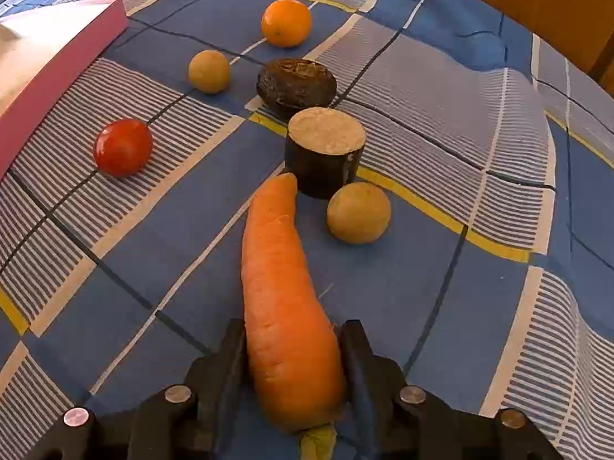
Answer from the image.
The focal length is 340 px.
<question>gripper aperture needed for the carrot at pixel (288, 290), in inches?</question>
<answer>1.0 in</answer>
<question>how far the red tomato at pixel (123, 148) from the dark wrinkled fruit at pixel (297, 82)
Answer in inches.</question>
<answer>3.7 in</answer>
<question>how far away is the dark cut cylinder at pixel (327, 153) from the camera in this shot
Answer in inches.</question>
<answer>5.4 in</answer>
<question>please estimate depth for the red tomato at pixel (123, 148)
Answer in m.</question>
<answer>0.142 m</answer>
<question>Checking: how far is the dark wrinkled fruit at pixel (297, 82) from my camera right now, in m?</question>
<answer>0.168 m</answer>
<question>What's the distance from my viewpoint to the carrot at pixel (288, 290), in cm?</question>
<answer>11.4 cm</answer>
